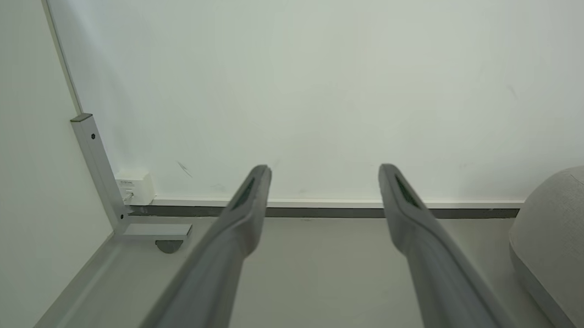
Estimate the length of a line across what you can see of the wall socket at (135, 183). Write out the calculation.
True size ~ 10.0 cm
Opposite edges: (135, 170), (135, 205)
Size in the image = 205 - 170 = 35 px
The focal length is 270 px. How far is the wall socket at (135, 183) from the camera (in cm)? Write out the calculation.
Distance from the camera = focal length * true size / size in the image = 270 * 10.0 / 35 = 77.1 cm
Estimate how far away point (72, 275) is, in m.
0.515
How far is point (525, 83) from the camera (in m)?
0.673
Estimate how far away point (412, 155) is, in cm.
75.8
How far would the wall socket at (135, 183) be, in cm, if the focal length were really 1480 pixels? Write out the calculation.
Distance from the camera = focal length * true size / size in the image = 1480 * 10.0 / 35 = 422.9 cm
